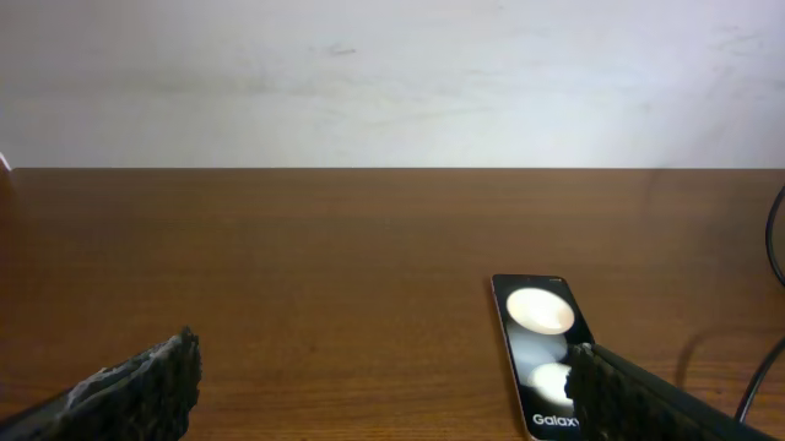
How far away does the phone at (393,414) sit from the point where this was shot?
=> 26.6 cm
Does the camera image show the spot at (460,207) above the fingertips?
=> yes
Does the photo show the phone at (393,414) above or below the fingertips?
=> below
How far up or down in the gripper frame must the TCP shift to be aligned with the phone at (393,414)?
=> down: 16.2 cm
